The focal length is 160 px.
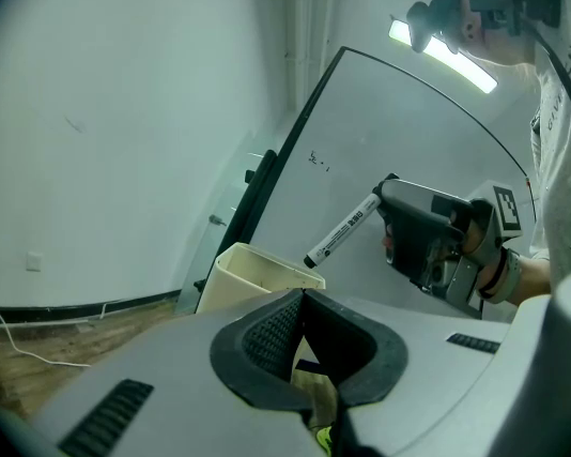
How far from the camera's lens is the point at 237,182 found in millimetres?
2134

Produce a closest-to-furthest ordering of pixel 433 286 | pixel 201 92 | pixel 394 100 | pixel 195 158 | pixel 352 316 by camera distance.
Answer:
pixel 352 316, pixel 433 286, pixel 394 100, pixel 201 92, pixel 195 158

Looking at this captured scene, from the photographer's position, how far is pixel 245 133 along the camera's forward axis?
1888mm

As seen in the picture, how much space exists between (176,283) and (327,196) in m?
2.19

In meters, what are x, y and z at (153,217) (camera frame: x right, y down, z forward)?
(-1.166, -0.069, 1.228)

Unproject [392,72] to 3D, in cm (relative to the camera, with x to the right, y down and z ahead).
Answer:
(39.0, -57.6, 35.7)

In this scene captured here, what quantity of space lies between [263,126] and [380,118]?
2300 mm

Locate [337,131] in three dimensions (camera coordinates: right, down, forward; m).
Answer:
(0.111, -0.213, 0.303)

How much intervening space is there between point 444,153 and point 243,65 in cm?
206.7

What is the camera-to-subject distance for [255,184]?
0.894 ft

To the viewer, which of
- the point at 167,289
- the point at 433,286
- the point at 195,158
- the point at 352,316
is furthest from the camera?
the point at 167,289

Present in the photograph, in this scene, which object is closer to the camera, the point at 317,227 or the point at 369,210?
the point at 369,210

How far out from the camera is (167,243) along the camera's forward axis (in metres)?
1.48

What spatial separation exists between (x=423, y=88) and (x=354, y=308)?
813 millimetres

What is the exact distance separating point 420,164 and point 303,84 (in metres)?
2.82

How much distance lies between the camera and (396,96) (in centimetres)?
33.2

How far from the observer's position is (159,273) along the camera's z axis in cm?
149.2

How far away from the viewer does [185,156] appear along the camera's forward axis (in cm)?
128.6

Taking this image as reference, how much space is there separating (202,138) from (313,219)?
162.4 centimetres

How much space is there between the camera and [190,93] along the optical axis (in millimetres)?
991

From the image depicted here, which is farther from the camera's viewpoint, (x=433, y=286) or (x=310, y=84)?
(x=310, y=84)

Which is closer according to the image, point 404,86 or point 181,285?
point 404,86

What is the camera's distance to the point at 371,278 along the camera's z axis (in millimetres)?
261
